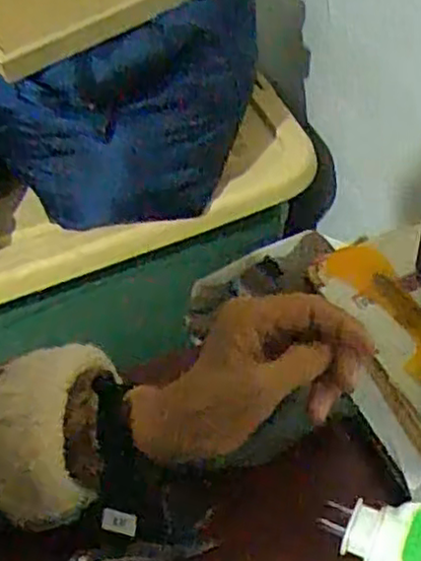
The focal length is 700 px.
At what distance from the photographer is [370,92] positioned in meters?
0.97

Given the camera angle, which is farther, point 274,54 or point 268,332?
point 274,54

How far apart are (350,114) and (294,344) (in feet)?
2.33

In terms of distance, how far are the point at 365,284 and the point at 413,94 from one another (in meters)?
0.50

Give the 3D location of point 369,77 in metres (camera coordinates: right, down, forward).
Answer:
(0.221, -0.283, 0.954)

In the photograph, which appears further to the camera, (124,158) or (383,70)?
(383,70)

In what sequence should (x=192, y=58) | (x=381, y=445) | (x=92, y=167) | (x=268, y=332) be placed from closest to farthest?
(x=268, y=332), (x=381, y=445), (x=192, y=58), (x=92, y=167)

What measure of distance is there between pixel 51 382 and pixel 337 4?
648 millimetres

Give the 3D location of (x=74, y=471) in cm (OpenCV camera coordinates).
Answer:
(-7.7, 10.9, 41.2)

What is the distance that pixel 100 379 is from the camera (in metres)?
0.43

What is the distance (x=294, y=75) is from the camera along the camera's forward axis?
1.02 m

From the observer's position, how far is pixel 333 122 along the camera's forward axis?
105.4cm

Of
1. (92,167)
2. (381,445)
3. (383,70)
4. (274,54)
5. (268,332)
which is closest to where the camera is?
(268,332)

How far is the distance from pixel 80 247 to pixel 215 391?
18.34 inches

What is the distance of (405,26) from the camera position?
825 millimetres

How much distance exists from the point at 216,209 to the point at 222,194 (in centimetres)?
1.9

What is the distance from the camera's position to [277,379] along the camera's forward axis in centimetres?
39.7

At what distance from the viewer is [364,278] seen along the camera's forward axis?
0.53m

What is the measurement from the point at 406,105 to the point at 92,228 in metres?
0.46

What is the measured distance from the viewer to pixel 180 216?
2.731 ft

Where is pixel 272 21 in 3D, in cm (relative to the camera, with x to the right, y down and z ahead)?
(8.9, -37.0, 98.2)

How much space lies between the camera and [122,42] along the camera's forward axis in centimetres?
72.4

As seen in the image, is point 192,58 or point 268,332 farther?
point 192,58
